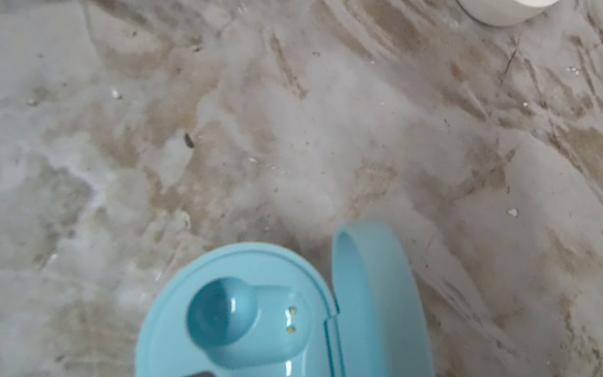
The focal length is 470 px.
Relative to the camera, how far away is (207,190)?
0.131 m

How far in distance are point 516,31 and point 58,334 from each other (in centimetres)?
15.4

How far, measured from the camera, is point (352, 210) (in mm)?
138

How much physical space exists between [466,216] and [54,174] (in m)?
0.109

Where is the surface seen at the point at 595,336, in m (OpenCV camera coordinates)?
(0.105, 0.051, 0.153)

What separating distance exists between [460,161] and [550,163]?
0.123 ft

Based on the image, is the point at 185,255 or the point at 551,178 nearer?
the point at 185,255

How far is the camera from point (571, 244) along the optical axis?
0.153 m

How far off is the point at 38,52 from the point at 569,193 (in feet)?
0.529

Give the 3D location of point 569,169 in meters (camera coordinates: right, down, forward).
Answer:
(0.098, -0.006, 0.154)

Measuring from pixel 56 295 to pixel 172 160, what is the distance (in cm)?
3.6

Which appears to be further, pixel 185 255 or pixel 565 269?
pixel 565 269

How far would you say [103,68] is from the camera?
12.8 centimetres

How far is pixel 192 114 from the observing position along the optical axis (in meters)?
0.132

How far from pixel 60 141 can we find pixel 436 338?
4.32 inches

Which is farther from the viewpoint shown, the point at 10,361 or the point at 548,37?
the point at 548,37

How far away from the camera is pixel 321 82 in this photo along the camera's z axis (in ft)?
0.453

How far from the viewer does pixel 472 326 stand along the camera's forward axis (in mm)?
144

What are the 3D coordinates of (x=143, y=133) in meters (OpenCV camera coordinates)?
(-0.037, -0.013, 0.129)

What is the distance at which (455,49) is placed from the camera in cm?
14.7

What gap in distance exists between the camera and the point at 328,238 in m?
0.137
